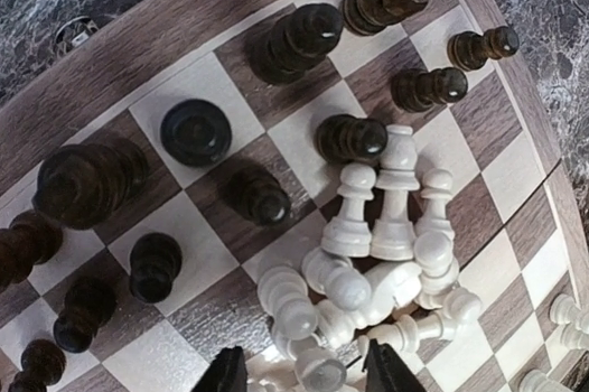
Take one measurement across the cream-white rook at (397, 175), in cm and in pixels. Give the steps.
Real span ≈ 4.2 cm
Opposite edges: (391, 260), (402, 125)
Span in the image = √((402 − 391)² + (260 − 125)²) = 135 px
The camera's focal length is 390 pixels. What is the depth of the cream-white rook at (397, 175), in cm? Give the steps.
Distance from the camera = focal length × real span ÷ span in the image = 390 × 4.2 ÷ 135 = 12.1 cm
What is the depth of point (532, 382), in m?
0.156
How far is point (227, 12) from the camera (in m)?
0.112
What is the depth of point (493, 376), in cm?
15.4
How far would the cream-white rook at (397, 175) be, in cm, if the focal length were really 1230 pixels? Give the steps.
Distance from the camera = focal length × real span ÷ span in the image = 1230 × 4.2 ÷ 135 = 38.3 cm
